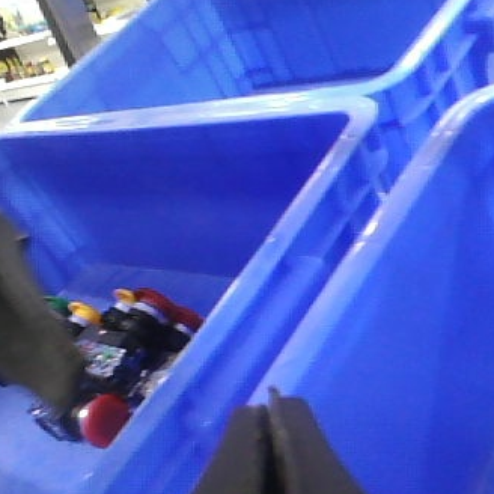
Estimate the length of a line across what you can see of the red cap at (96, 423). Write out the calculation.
True size ≈ 3.7 cm
Edge pixels: (85, 439), (118, 396)
Size in pixels = sqrt((118 - 85)^2 + (439 - 396)^2) = 54 px
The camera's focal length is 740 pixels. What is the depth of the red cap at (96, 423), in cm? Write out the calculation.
Depth = focal length * true size / size in pixels = 740 * 3.7 / 54 = 50.7 cm
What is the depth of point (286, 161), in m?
0.478
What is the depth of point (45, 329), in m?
0.247
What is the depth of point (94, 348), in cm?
54.8
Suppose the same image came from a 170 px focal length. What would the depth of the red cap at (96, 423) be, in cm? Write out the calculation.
Depth = focal length * true size / size in pixels = 170 * 3.7 / 54 = 11.6 cm
